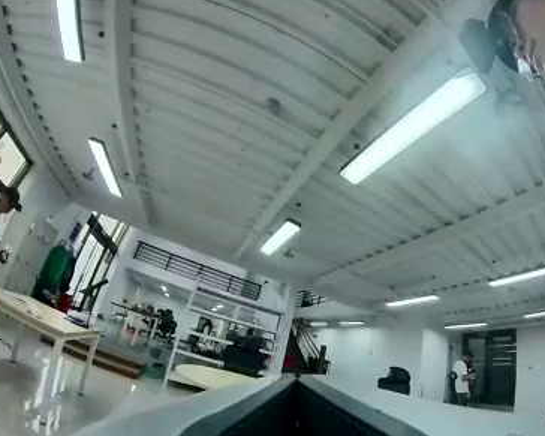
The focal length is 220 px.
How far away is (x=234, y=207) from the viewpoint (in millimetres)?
3522

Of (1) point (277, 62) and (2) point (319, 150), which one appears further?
(2) point (319, 150)

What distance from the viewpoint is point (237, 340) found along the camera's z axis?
2.605 m

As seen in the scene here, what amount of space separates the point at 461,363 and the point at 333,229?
4015 mm

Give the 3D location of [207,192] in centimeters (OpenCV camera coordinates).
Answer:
(-95.6, -38.8, 334.8)

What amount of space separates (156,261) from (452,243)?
6.947 m

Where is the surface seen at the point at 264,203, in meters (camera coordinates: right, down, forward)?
(-0.115, -0.211, 3.200)

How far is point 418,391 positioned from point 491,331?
2699 mm

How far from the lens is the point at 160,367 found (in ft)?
11.119

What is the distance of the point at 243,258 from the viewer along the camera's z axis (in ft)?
16.337

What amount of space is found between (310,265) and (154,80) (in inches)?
158.89

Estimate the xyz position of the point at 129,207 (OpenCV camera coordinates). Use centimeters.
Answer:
(-288.4, -29.8, 429.1)

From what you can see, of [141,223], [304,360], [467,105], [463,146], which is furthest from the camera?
[304,360]

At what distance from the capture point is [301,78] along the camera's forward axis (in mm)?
1664

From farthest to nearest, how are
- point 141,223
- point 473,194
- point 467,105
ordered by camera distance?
point 141,223, point 473,194, point 467,105

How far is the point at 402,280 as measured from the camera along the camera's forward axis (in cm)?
408.0

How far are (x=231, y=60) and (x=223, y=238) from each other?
3.434 metres

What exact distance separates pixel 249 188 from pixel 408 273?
3.274 m

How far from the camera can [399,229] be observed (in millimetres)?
2837

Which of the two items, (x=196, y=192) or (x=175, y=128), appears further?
(x=196, y=192)

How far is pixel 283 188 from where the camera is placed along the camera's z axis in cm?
268.9

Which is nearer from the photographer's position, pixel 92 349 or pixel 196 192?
pixel 92 349

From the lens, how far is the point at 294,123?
6.675 ft
